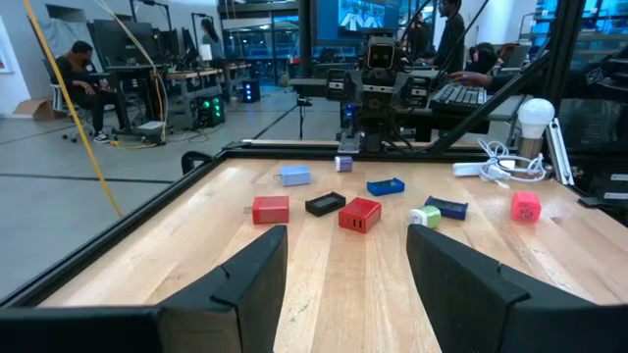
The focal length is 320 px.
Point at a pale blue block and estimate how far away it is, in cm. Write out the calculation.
Position in the image: (295, 173)
Edge pixels: (281, 176), (309, 176)
Size in pixels = 309 - 281 = 28 px
Actual size ≈ 5.6 cm
Depth = focal length × actual size / size in pixels = 320 × 5.6 / 28 = 64.0 cm
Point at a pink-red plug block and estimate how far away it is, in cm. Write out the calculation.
Position in the image: (526, 204)
Edge pixels: (526, 192), (526, 221)
Size in pixels = 221 - 192 = 29 px
Actual size ≈ 4.3 cm
Depth = focal length × actual size / size in pixels = 320 × 4.3 / 29 = 47.4 cm
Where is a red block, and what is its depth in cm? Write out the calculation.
Position in the image: (360, 214)
Edge pixels: (340, 209), (377, 219)
Size in pixels = √((377 - 340)² + (219 - 209)²) = 38 px
Actual size ≈ 5.8 cm
Depth = focal length × actual size / size in pixels = 320 × 5.8 / 38 = 48.8 cm
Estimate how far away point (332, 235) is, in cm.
45.7
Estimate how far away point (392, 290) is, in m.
0.350
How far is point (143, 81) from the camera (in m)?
4.135
